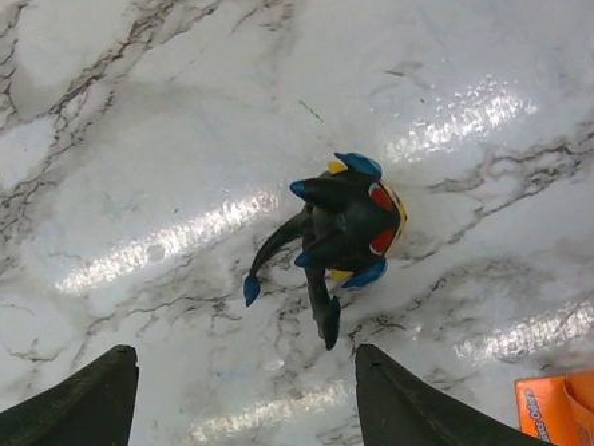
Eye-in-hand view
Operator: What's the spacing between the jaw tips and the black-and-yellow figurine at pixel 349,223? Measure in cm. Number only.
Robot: 5.7
